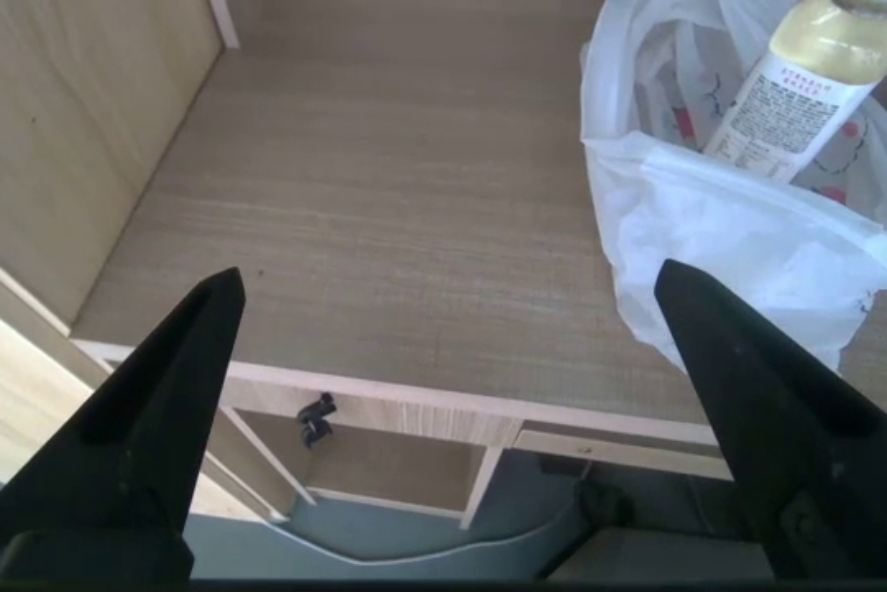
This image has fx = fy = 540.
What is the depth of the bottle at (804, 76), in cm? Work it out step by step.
Physical span: about 6.0 cm
Edges: (767, 53), (855, 109)
Span in pixels = sqrt((855 - 767)^2 + (109 - 53)^2) = 104 px
Depth = focal length * physical span / span in pixels = 540 * 6.0 / 104 = 31.2 cm
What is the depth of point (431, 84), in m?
0.51
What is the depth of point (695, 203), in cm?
29.1
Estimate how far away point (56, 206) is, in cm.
35.2
